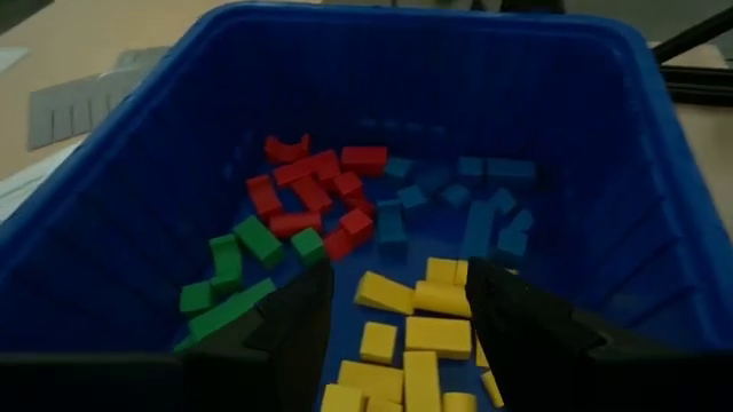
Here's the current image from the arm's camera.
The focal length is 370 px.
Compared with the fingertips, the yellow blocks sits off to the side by 3.4 cm to the right.
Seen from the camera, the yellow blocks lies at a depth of 34.6 cm.
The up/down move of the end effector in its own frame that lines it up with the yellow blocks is 18.1 cm down.
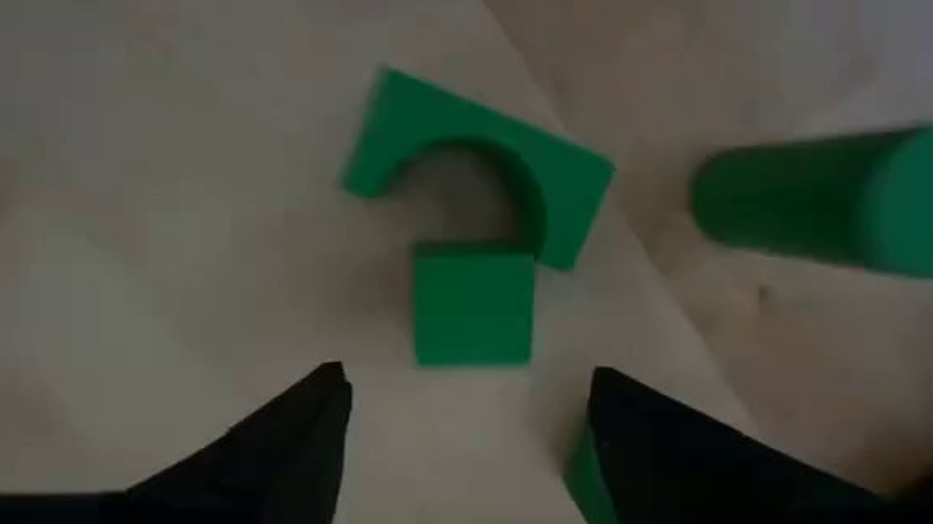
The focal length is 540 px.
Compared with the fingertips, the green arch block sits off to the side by 0.6 cm to the right.
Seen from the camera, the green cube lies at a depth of 12.9 cm.
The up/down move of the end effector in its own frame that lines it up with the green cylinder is 3.6 cm up.
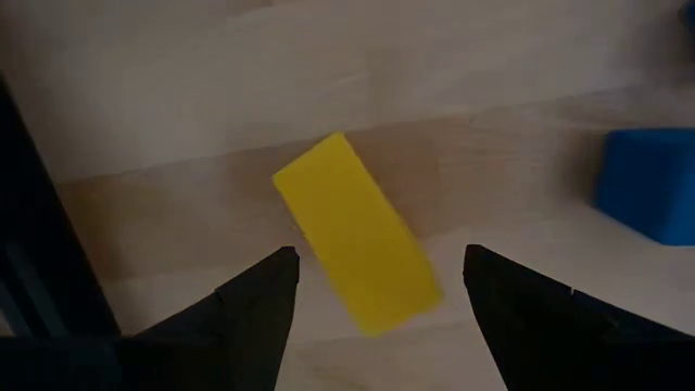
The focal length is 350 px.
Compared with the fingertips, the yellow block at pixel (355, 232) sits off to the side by 0.8 cm to the left.
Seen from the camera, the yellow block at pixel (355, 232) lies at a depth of 11.7 cm.
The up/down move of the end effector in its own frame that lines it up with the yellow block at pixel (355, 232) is 0.5 cm up.
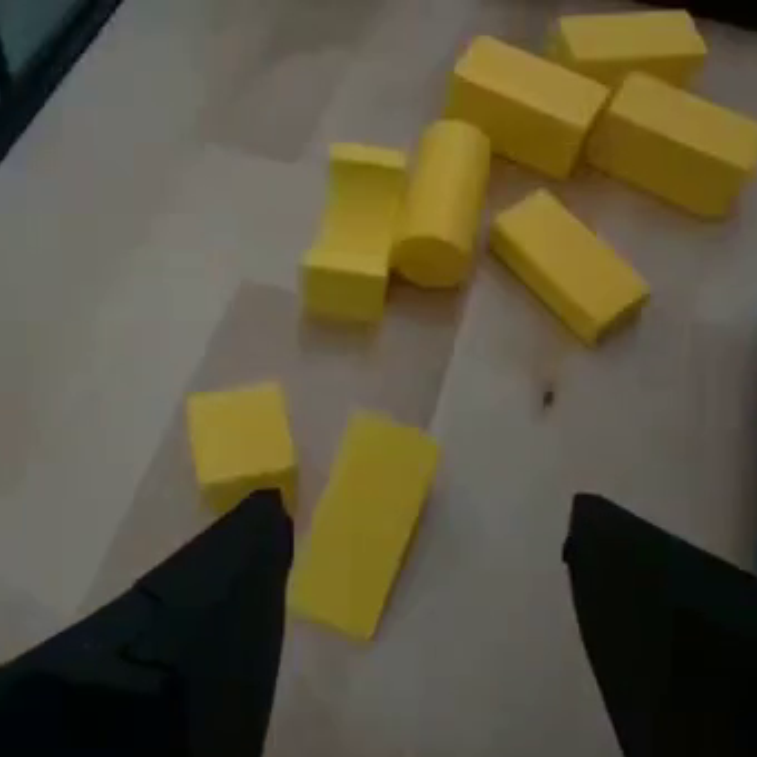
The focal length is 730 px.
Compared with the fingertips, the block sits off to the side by 0.9 cm to the left.
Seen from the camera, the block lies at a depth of 22.1 cm.
